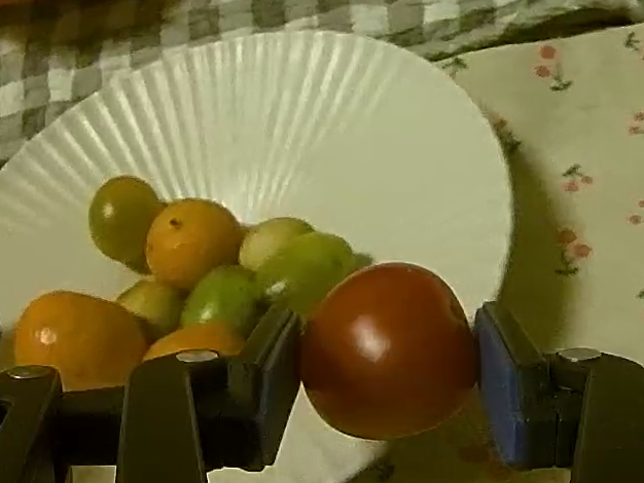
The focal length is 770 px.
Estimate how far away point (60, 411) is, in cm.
8.3
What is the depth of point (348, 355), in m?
0.129
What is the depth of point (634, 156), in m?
0.273
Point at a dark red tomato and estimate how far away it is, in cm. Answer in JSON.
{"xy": [388, 350], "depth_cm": 12.8}
